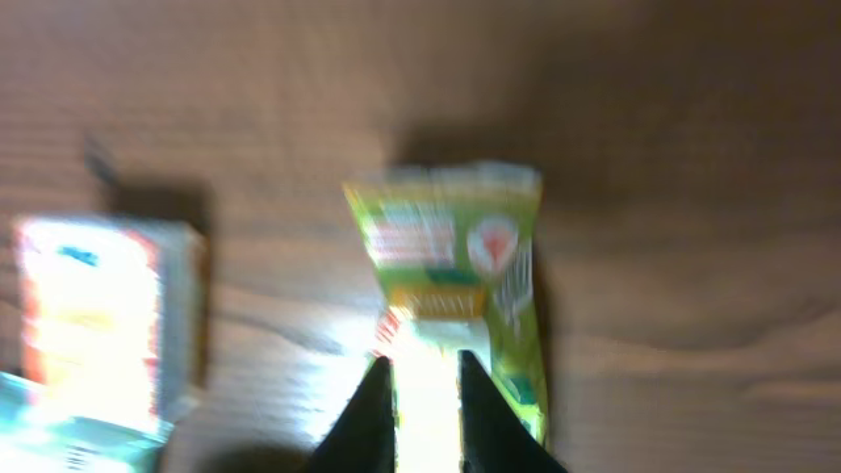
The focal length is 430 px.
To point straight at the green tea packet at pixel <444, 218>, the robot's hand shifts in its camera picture up.
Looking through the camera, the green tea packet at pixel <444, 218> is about 11.7 centimeters away.
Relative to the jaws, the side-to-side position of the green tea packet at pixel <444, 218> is 0.8 centimeters right.
